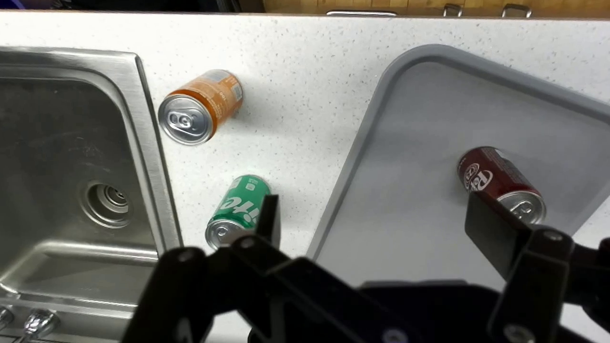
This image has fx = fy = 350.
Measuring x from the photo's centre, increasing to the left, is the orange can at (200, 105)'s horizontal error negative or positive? positive
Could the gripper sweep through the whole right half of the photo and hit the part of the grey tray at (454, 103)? yes
